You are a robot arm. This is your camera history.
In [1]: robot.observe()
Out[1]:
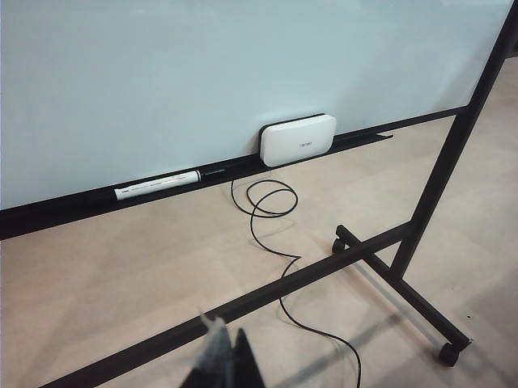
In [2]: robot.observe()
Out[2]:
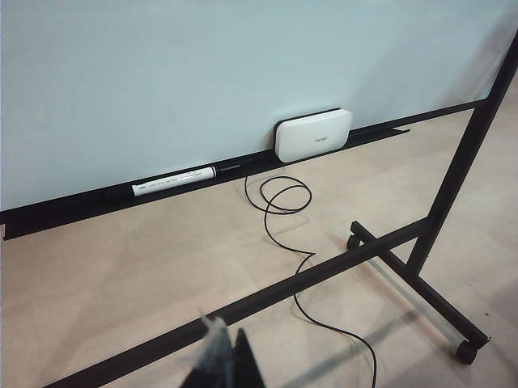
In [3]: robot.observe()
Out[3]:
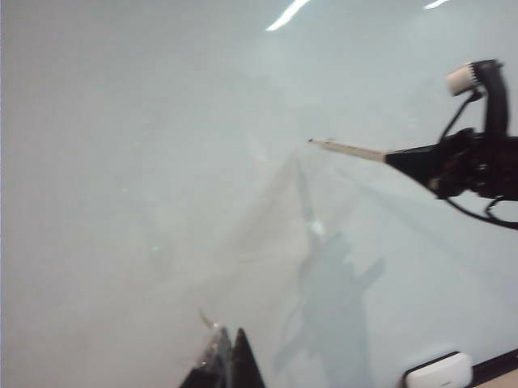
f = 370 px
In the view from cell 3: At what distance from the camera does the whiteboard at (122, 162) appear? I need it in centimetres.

~48.1 cm

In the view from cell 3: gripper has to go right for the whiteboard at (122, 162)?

nope

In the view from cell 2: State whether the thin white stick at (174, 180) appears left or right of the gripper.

left

